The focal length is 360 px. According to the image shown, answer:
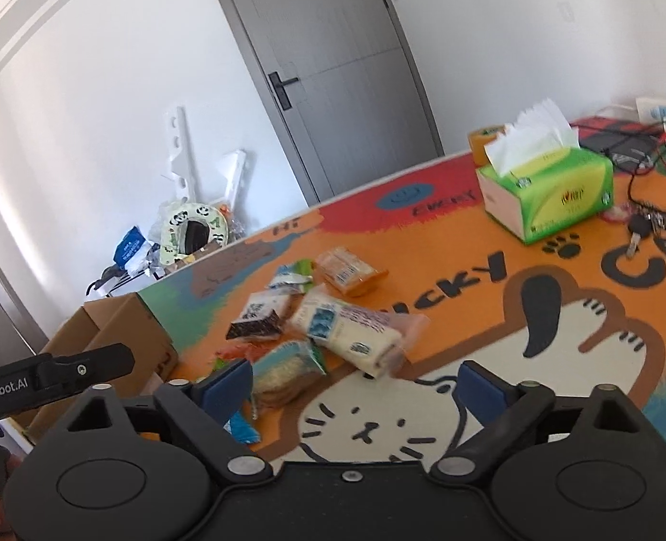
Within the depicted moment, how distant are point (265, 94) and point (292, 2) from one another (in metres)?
0.559

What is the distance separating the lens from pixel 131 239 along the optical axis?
1.969 meters

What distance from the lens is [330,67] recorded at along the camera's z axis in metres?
1.719

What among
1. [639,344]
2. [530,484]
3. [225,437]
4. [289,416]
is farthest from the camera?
[289,416]

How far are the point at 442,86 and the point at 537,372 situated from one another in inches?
66.56

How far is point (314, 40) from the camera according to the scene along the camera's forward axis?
1640 mm

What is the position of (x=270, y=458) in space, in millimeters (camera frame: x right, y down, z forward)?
(-46, 135, 230)

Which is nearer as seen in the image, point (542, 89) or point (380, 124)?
point (542, 89)

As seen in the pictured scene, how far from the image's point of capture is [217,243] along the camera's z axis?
1.795 metres

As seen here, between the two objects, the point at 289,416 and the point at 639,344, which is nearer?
the point at 639,344

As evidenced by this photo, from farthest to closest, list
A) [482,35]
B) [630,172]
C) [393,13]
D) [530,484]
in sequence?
[393,13] > [482,35] > [630,172] > [530,484]

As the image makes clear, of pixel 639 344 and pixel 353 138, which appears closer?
pixel 639 344

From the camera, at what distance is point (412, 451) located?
19.6 centimetres

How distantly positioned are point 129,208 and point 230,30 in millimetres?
1208

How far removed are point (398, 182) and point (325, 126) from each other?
143.2 cm

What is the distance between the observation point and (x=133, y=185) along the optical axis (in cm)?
188.6

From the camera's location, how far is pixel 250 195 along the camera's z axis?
6.565 ft

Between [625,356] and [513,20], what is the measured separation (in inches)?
40.14

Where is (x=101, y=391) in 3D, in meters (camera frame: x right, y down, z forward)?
(-0.062, 0.031, 0.077)

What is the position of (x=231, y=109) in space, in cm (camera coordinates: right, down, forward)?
(-56.1, -87.8, 177.1)

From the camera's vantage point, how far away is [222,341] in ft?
1.276

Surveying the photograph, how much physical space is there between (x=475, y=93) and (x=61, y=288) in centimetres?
290.8

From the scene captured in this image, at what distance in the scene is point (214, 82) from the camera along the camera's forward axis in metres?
1.687
